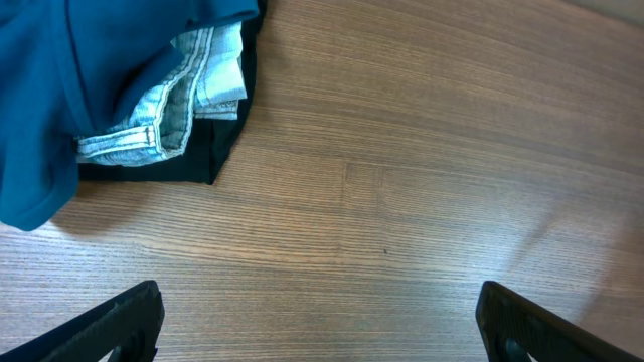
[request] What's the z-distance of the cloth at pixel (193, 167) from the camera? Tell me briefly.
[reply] Its depth is about 24.9 cm.
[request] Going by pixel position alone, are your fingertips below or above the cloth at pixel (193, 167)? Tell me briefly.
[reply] In the picture, the fingertips are below the cloth at pixel (193, 167).
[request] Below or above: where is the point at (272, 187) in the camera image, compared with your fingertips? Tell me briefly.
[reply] In the camera image, the point at (272, 187) is above the fingertips.
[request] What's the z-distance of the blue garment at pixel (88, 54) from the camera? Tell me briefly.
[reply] Its depth is about 16.1 cm.
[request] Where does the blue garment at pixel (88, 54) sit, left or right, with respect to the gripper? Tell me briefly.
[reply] Left, judging by the image.
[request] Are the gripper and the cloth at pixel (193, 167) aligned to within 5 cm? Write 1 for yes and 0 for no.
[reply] 0
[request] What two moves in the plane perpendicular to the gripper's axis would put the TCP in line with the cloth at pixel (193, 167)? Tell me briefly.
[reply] It's 9.8 cm to the left and 2.7 cm down.
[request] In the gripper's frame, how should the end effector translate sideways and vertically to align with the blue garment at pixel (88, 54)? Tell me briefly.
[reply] Move 11.7 cm to the left and 5.8 cm up.
